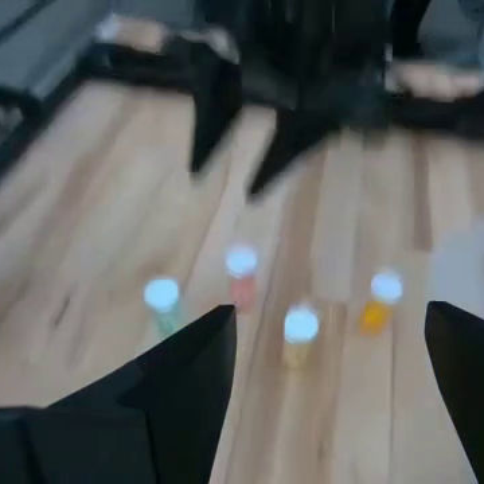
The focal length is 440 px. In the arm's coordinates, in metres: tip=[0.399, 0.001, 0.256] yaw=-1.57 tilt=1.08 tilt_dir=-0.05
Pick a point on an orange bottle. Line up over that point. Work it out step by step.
Orange bottle: at (383, 299)
Where the gripper would land: below the picture
Error right in the picture ≈ 0.087 m
Error up in the picture ≈ 0.148 m
Picture right, in the arm's axes = (cos(yaw), sin(yaw)) = (cos(-1.57), sin(-1.57)) = (0.001, -1.000)
Picture up, in the arm's axes = (-sin(yaw), cos(yaw)) = (1.000, 0.001)
Move = error right · picture right + error up · picture up = 0.087 · (0.001, -1.000) + 0.148 · (1.000, 0.001) = (0.148, -0.087) m
Goal = tip + move = (0.399, 0.001) + (0.148, -0.087) = (0.547, -0.086) m
Length of the move = √(0.148² + (-0.087)²) = 0.172 m
Lined up to begin with (within 0.02 m)? 0.172 ≥ 0.02, so no
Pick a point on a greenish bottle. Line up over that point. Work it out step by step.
Greenish bottle: at (163, 301)
Where the gripper would land: below the picture
Error right in the picture ≈ -0.089 m
Error up in the picture ≈ 0.134 m
Picture right, in the arm's axes = (cos(yaw), sin(yaw)) = (cos(-1.57), sin(-1.57)) = (0.001, -1.000)
Picture up, in the arm's axes = (-sin(yaw), cos(yaw)) = (1.000, 0.001)
Move = error right · picture right + error up · picture up = -0.089 · (0.001, -1.000) + 0.134 · (1.000, 0.001) = (0.134, 0.089) m
Goal = tip + move = (0.399, 0.001) + (0.134, 0.089) = (0.533, 0.090) m
Length of the move = √(0.134² + 0.089²) = 0.161 m
Lined up to begin with (within 0.02 m)? 0.161 ≥ 0.02, so no
